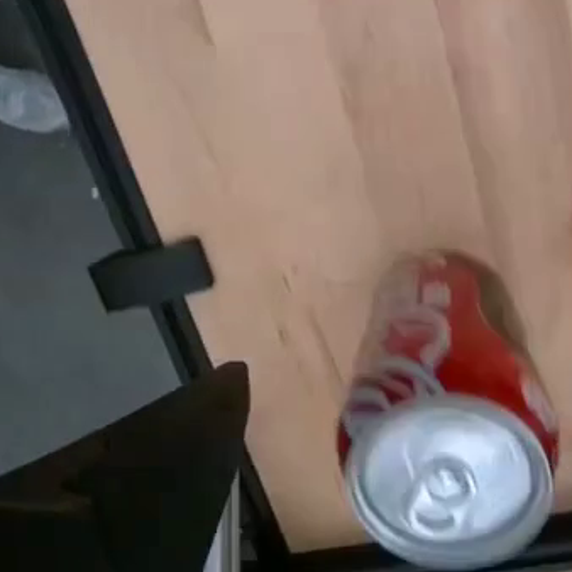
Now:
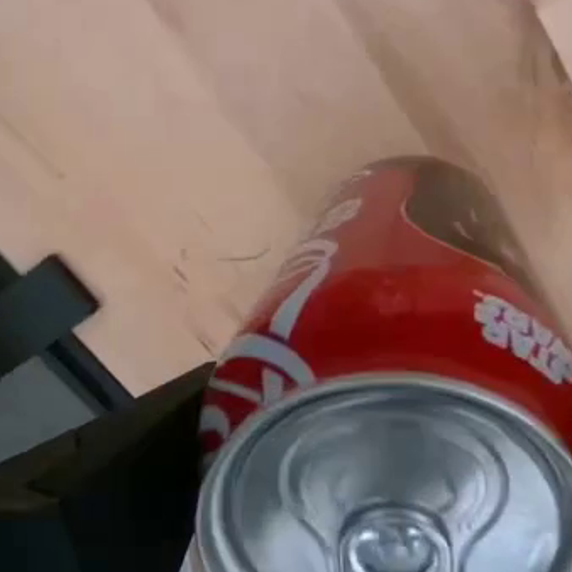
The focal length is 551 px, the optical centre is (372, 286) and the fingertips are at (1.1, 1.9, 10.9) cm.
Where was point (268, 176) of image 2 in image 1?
[372, 226]
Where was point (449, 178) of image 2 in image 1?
[497, 287]
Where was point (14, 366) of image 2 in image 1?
[126, 306]
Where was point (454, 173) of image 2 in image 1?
[499, 283]
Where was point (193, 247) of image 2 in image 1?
[302, 267]
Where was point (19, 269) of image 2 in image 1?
[162, 237]
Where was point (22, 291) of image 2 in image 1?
[162, 257]
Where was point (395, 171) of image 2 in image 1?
[466, 273]
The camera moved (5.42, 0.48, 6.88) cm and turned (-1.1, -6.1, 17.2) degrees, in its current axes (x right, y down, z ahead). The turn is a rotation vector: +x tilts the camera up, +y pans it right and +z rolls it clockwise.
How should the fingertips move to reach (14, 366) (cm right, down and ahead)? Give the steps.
In image 1: (126, 306)
Lens distortion: small
Without the rotation = (126, 306) rotated by (1.1, 6.1, -17.2) degrees = (207, 355)
Shift in x = 207 - 14 = 193 px
Pixels from centre = 207 - 372 = -165 px
Depth = (focal length · move right - pixels from centre · move ahead) / shift = (551 · 5.42 - (-165) · 6.88) / 193 = (2986.42 - (-1135.2)) / 193 = 4121.62 / 193 = 21.4 cm
Right of the camera ≈ -14.1 cm
Down from the camera ≈ 3.2 cm
Offset = (right, down, depth) - fingertips = (-14.1, 3.2, 21.4) - (1.1, 1.9, 10.9) = (-15.2, 1.3, 10.5) cm
Between the fingers? no
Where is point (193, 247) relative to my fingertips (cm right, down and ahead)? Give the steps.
In image 1: (302, 267)
Lens distortion: small
Without the rotation = (302, 267) rotated by (1.1, 6.1, -17.2) degrees = (356, 269)
Shift in x = 356 - 193 = 163 px
Pixels from centre = 356 - 372 = -16 px
Depth = (focal length · move right - pixels from centre · move ahead) / shift = (551 · 5.42 - (-16) · 6.88) / 163 = (2986.42 - (-110.08)) / 163 = 3096.5 / 163 = 19.0 cm
Right of the camera = (x - centre x) · depth / focal length = (193 - 372) · 19.0 / 551 = -6.2 cm
Down from the camera = (y - centre y) · depth / focal length = (247 - 286) · 19.0 / 551 = -1.3 cm
Offset = (right, down, depth) - fingertips = (-6.2, -1.3, 19.0) - (1.1, 1.9, 10.9) = (-7.3, -3.2, 8.1) cm
Between the fingers? no
